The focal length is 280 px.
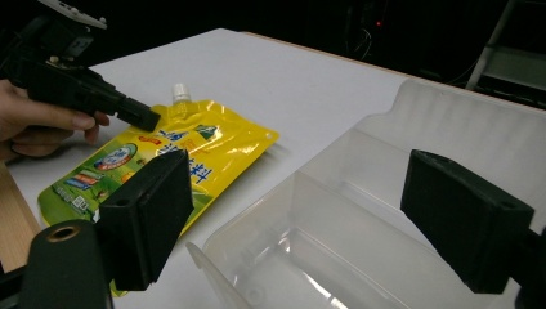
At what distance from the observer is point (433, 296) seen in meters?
0.157

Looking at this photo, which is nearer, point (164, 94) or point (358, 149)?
point (358, 149)

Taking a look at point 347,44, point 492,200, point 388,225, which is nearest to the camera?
point 492,200

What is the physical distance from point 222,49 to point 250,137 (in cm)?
36.0

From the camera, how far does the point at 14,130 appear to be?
0.269 m

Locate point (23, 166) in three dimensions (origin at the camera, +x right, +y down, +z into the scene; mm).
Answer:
(-278, 14, 311)

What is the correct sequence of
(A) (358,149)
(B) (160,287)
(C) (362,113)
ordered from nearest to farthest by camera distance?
(B) (160,287) < (A) (358,149) < (C) (362,113)

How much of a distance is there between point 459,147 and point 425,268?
0.427 ft

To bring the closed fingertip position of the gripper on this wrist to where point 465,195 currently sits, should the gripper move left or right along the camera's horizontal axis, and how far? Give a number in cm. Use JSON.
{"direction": "right", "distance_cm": 4.1}

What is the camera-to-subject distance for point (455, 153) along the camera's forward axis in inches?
9.41

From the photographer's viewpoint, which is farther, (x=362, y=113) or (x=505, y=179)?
(x=362, y=113)

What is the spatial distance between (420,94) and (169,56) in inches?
19.22

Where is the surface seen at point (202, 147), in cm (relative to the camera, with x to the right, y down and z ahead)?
(-7.3, -0.7, 29.4)

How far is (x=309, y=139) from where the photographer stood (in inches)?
13.03

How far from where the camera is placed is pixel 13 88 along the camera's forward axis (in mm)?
271

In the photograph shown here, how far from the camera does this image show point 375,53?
1.833m

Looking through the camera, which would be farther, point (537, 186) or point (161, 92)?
point (161, 92)

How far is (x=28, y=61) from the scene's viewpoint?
246 millimetres

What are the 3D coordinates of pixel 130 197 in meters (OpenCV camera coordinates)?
(-0.033, 0.010, 0.066)

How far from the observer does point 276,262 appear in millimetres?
211

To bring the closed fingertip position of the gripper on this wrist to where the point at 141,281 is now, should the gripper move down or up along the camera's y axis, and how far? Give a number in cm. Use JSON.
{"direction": "down", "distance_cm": 2.4}

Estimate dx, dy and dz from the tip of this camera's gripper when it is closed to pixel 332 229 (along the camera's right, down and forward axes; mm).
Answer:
(35, 48, 89)

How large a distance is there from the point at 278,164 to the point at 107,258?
0.783 feet

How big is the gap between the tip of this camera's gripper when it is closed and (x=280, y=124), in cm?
25.1

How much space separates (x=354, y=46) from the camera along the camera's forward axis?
179.8cm

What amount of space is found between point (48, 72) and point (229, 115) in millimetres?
172

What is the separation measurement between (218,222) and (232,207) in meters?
0.019
